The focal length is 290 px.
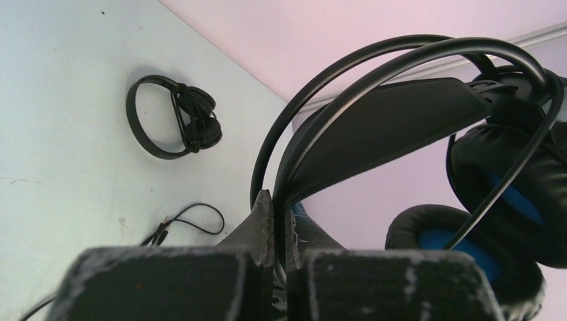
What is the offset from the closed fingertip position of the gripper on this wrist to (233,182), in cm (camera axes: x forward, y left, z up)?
(52.6, 12.1, -3.1)

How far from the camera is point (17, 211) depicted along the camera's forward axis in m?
0.32

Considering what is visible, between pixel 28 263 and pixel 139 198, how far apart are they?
156mm

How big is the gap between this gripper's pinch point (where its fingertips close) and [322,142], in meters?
0.04

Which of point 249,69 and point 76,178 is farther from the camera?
point 249,69

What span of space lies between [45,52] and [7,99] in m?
0.08

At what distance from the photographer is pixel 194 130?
53.3 cm

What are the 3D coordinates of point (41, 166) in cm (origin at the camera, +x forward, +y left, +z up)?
(34.9, 29.9, -0.7)

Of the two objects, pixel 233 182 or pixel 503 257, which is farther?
pixel 233 182

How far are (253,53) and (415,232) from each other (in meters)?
0.66

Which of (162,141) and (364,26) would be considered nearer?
(162,141)

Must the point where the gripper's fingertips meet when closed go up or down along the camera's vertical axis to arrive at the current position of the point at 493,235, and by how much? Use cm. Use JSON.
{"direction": "down", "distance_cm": 3.9}

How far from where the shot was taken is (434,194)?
81.3 centimetres

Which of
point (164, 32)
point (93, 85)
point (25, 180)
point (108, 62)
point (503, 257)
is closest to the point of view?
point (503, 257)

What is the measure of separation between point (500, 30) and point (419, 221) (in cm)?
78.9

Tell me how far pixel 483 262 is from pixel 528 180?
0.239 feet

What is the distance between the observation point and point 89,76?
42.0 centimetres

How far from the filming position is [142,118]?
1.607ft

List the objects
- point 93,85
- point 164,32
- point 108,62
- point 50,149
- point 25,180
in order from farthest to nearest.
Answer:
point 164,32 > point 108,62 > point 93,85 > point 50,149 > point 25,180

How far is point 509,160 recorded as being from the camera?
0.595ft

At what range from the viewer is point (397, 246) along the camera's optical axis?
0.692ft

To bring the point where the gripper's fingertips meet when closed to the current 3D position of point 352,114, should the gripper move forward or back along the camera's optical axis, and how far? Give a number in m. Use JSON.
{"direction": "back", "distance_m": 0.021}

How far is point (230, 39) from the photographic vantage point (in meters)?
0.70

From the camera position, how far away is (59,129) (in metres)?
0.37

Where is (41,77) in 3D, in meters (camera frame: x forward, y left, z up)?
(0.366, 0.314, 0.108)

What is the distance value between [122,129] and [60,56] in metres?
0.12

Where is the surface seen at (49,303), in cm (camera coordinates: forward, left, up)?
(33.1, 27.5, -16.5)
